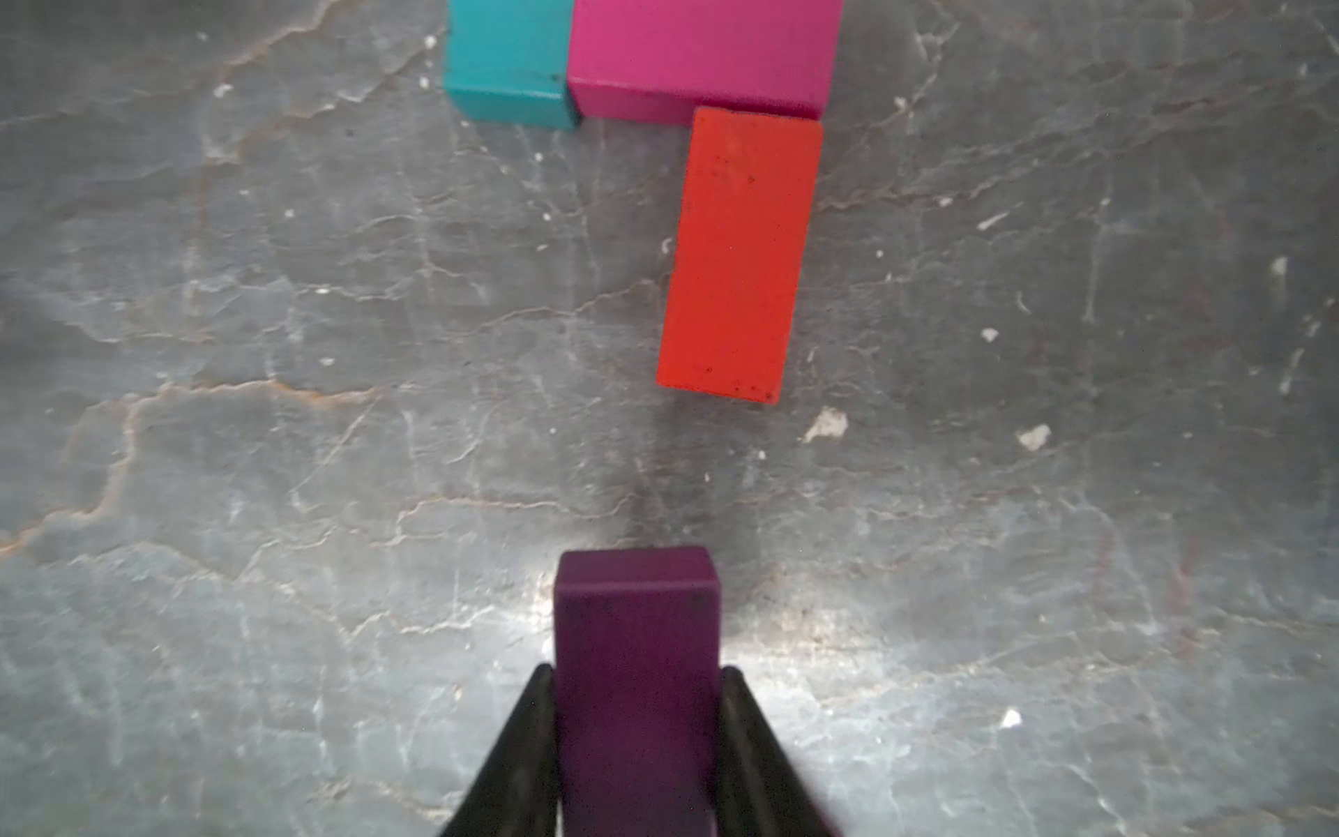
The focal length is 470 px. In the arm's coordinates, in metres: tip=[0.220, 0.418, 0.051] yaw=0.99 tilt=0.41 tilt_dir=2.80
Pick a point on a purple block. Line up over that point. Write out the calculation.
Purple block: at (639, 638)
Where the gripper would land: (652, 687)
Offset right in the picture ≈ -0.001 m
Offset up in the picture ≈ 0.017 m
Picture right, in the arm's axes = (cos(yaw), sin(yaw)) = (cos(0.99), sin(0.99)) = (0.549, 0.836)
Picture up, in the arm's axes = (-sin(yaw), cos(yaw)) = (-0.836, 0.549)
Move = offset right × picture right + offset up × picture up = -0.001 × (0.549, 0.836) + 0.017 × (-0.836, 0.549) = (-0.015, 0.008) m
Target = tip + move = (0.220, 0.418) + (-0.015, 0.008) = (0.205, 0.426) m
Distance to move = √((-0.015)² + 0.008²) = 0.017 m
Lined up already (within 0.02 m)? 0.017 < 0.02, so yes
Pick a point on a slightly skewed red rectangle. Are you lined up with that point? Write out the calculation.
Slightly skewed red rectangle: at (735, 254)
Where the gripper would land: (652, 687)
Offset right in the picture ≈ 0.016 m
Offset up in the picture ≈ 0.085 m
Picture right, in the arm's axes = (cos(yaw), sin(yaw)) = (cos(0.99), sin(0.99)) = (0.549, 0.836)
Picture up, in the arm's axes = (-sin(yaw), cos(yaw)) = (-0.836, 0.549)
Move = offset right × picture right + offset up × picture up = 0.016 × (0.549, 0.836) + 0.085 × (-0.836, 0.549) = (-0.062, 0.060) m
Target = tip + move = (0.220, 0.418) + (-0.062, 0.060) = (0.158, 0.478) m
Distance to move = √((-0.062)² + 0.060²) = 0.086 m
Lined up (within 0.02 m)? 0.086 ≥ 0.02, so no
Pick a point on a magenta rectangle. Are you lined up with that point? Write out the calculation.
Magenta rectangle: at (702, 50)
Where the gripper would land: (652, 687)
Offset right in the picture ≈ 0.008 m
Offset up in the picture ≈ 0.128 m
Picture right, in the arm's axes = (cos(yaw), sin(yaw)) = (cos(0.99), sin(0.99)) = (0.549, 0.836)
Picture up, in the arm's axes = (-sin(yaw), cos(yaw)) = (-0.836, 0.549)
Move = offset right × picture right + offset up × picture up = 0.008 × (0.549, 0.836) + 0.128 × (-0.836, 0.549) = (-0.103, 0.077) m
Target = tip + move = (0.220, 0.418) + (-0.103, 0.077) = (0.117, 0.495) m
Distance to move = √((-0.103)² + 0.077²) = 0.129 m
Lined up (within 0.02 m)? 0.129 ≥ 0.02, so no
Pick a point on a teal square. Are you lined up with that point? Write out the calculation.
Teal square: at (507, 64)
Where the gripper would land: (652, 687)
Offset right in the picture ≈ -0.037 m
Offset up in the picture ≈ 0.128 m
Picture right, in the arm's axes = (cos(yaw), sin(yaw)) = (cos(0.99), sin(0.99)) = (0.549, 0.836)
Picture up, in the arm's axes = (-sin(yaw), cos(yaw)) = (-0.836, 0.549)
Move = offset right × picture right + offset up × picture up = -0.037 × (0.549, 0.836) + 0.128 × (-0.836, 0.549) = (-0.127, 0.039) m
Target = tip + move = (0.220, 0.418) + (-0.127, 0.039) = (0.093, 0.457) m
Distance to move = √((-0.127)² + 0.039²) = 0.133 m
Lined up (within 0.02 m)? 0.133 ≥ 0.02, so no
